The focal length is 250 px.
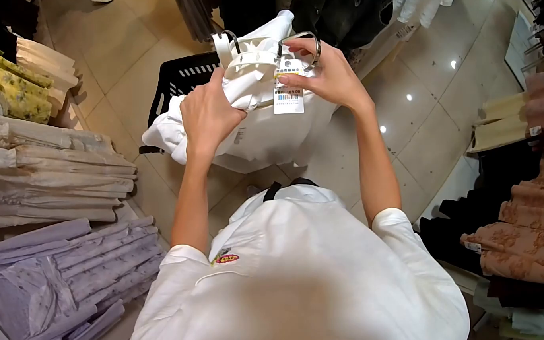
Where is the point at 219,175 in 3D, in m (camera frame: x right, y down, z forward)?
(-0.291, 0.032, 1.336)

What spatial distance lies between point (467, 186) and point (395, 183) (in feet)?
5.28

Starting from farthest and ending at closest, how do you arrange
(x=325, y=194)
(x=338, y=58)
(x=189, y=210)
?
1. (x=325, y=194)
2. (x=189, y=210)
3. (x=338, y=58)

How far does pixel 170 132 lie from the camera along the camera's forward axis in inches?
14.60

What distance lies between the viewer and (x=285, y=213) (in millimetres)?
407

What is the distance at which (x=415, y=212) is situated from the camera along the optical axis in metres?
1.50

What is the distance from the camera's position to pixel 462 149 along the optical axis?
1.38m

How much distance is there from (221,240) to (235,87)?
0.880 feet

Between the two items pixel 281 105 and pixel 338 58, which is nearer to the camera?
pixel 338 58

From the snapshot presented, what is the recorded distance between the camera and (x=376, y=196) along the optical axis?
369mm

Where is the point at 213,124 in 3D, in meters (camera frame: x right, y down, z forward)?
(-0.081, -0.062, 0.326)

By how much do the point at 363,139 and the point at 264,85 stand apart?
0.580ft

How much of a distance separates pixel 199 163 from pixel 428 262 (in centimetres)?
33.6

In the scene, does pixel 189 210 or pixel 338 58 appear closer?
pixel 338 58

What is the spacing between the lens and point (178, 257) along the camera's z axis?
35.3cm

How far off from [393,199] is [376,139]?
0.11m

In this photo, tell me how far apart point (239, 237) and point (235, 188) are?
1.03 m

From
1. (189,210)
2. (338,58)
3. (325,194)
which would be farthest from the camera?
(325,194)

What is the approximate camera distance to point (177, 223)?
0.37 m

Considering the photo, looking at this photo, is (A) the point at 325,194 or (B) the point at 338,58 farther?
(A) the point at 325,194

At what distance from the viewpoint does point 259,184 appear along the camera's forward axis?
55.68 inches

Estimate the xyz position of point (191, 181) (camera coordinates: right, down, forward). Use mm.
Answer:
(-115, 18, 340)

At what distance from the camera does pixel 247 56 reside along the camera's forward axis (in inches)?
12.09
